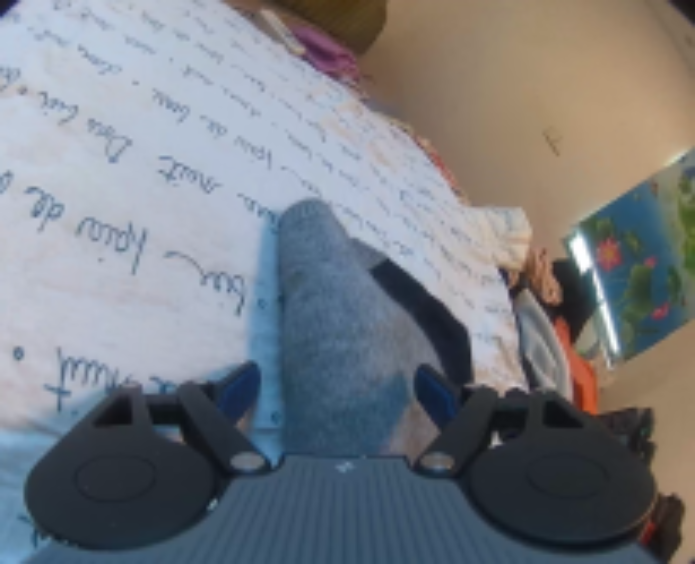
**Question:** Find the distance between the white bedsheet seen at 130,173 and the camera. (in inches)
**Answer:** ~5.4 inches

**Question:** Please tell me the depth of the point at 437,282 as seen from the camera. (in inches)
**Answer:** ~16.6 inches

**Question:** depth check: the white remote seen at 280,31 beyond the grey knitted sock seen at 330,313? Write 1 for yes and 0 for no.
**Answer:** 1

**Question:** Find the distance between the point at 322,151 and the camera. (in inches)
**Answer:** ~13.6 inches

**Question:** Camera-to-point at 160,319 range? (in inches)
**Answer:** ~5.0 inches

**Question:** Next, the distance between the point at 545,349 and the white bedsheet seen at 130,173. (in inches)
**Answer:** ~32.3 inches

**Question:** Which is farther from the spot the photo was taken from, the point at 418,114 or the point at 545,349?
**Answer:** The point at 418,114

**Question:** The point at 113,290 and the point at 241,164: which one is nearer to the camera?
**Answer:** The point at 113,290

